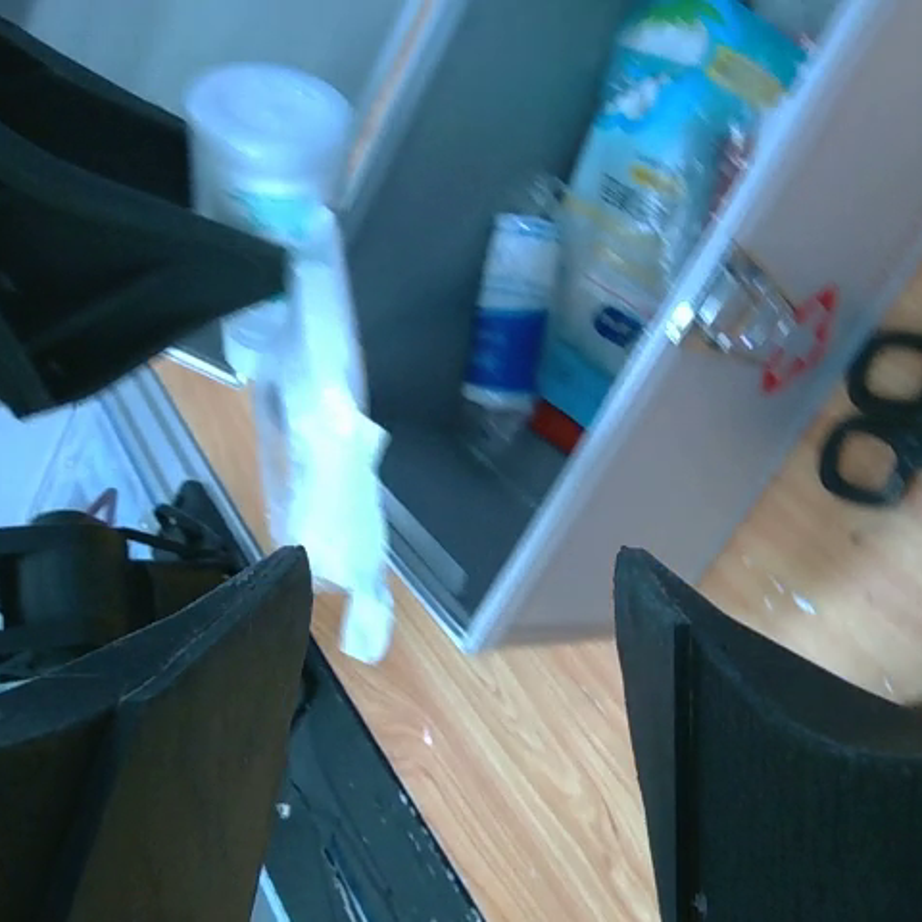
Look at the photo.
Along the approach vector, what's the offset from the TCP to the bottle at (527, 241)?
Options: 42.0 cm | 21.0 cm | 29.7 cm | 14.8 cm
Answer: 21.0 cm
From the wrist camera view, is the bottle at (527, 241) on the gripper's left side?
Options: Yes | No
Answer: No
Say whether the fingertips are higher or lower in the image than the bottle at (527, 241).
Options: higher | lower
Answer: lower
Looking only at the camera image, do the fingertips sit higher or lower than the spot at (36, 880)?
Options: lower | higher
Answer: higher
